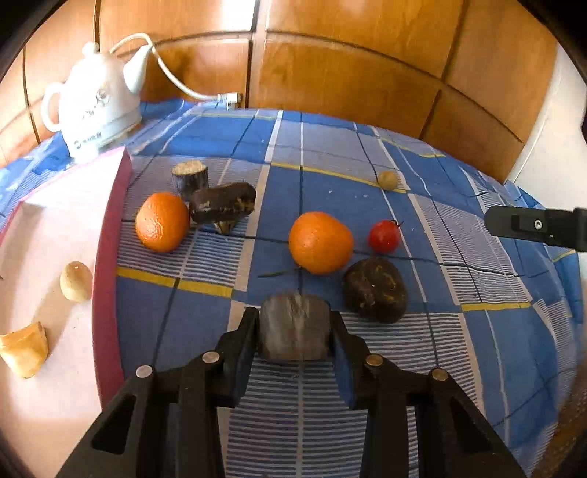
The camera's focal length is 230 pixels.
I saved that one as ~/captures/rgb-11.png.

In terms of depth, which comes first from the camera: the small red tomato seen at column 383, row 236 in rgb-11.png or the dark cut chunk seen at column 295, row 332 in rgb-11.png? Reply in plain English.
The dark cut chunk is closest.
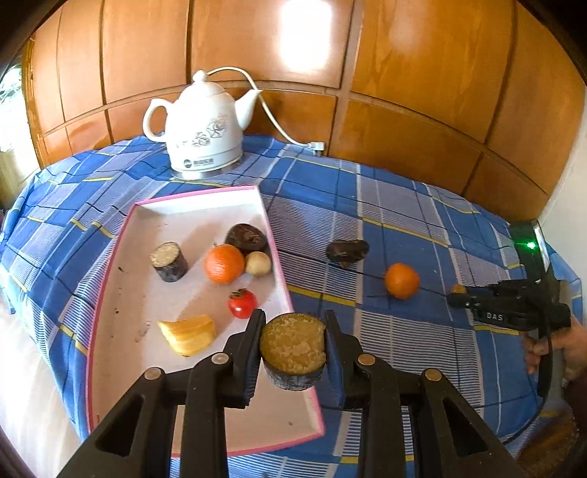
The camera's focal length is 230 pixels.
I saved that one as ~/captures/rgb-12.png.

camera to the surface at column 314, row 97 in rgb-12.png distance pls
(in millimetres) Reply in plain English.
Estimated at 409 mm.
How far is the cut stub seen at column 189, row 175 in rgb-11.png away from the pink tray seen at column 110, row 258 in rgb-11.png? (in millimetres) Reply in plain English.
Straight line: 90 mm.
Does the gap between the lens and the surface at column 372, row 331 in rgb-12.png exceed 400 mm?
No
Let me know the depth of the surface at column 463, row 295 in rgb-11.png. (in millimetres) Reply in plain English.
I'd estimate 158 mm.
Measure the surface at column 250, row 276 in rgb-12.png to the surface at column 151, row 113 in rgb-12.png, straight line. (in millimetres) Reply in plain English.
Straight line: 380 mm.
